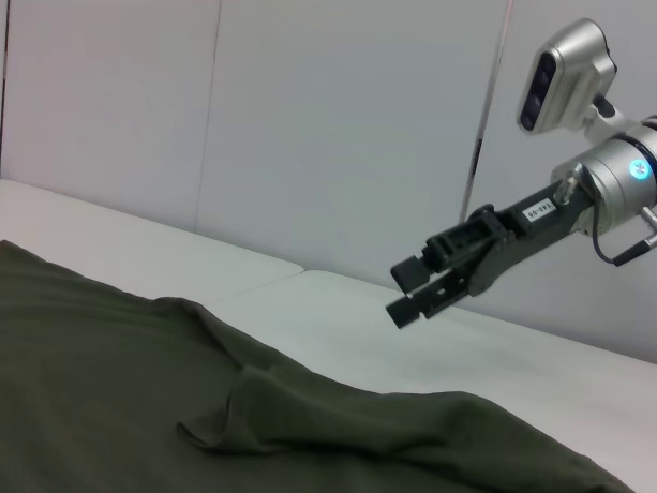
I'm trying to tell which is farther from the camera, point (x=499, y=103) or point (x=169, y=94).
Point (x=169, y=94)
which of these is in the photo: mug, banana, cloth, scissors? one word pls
Cloth
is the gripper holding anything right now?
No, it's empty.
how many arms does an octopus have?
An octopus has eight arms.
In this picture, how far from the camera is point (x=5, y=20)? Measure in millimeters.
1043 millimetres
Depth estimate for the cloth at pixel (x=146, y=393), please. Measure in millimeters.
446 millimetres
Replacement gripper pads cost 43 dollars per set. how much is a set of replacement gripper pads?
A set of replacement gripper pads costs 43 dollars.
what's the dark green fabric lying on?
The dark green fabric is lying on a white surface.
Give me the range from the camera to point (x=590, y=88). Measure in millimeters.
544 millimetres
